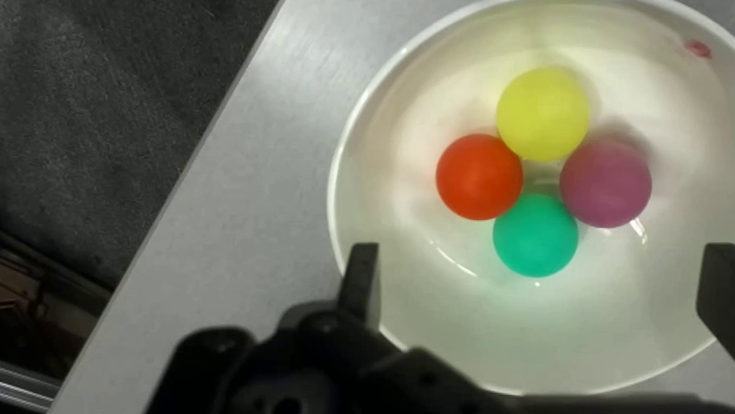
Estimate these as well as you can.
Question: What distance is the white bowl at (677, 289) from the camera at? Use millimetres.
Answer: 255 mm.

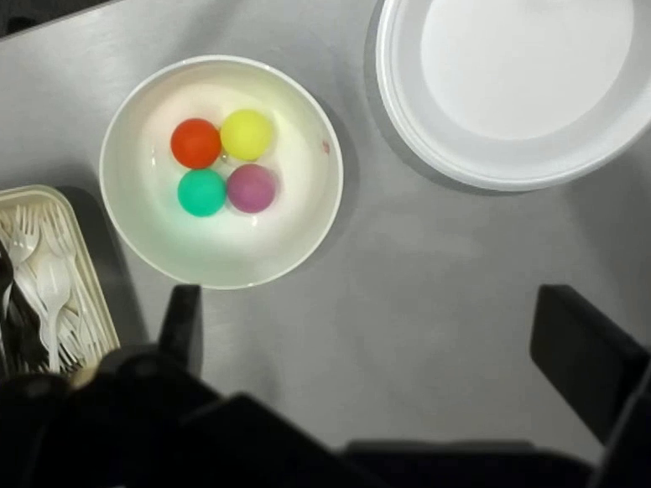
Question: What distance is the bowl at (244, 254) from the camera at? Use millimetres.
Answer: 496 mm.

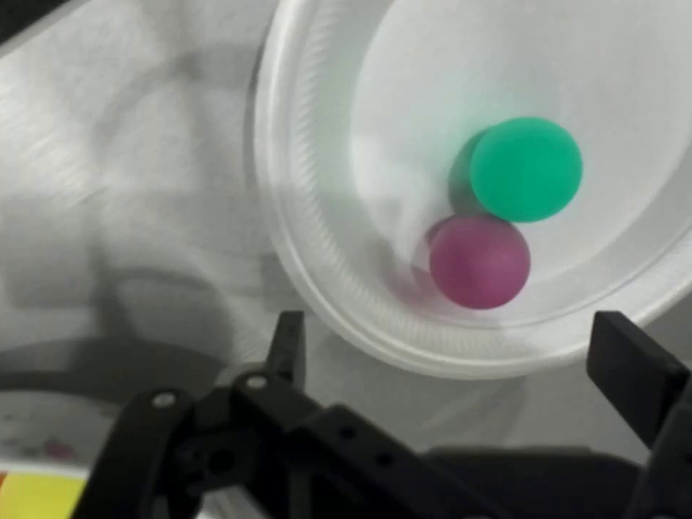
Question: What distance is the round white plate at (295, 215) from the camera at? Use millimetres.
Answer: 193 mm.

